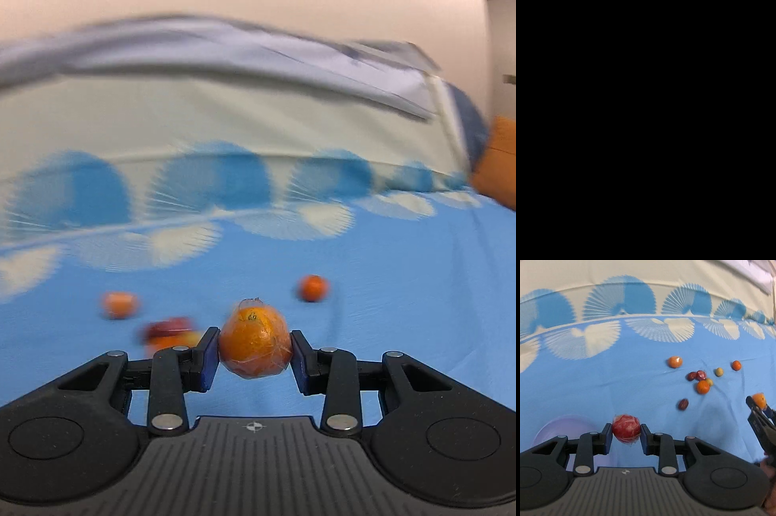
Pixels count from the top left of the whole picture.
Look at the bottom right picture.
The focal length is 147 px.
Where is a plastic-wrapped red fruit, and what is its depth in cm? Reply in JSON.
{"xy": [625, 429], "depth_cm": 13.3}
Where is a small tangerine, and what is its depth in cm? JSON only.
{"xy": [736, 365], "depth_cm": 40.3}
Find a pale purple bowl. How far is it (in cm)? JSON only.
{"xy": [560, 429], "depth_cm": 31.2}
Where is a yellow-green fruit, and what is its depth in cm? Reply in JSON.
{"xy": [719, 372], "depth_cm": 39.3}
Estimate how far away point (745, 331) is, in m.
0.536
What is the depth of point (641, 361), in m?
0.424
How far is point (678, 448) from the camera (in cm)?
9.6
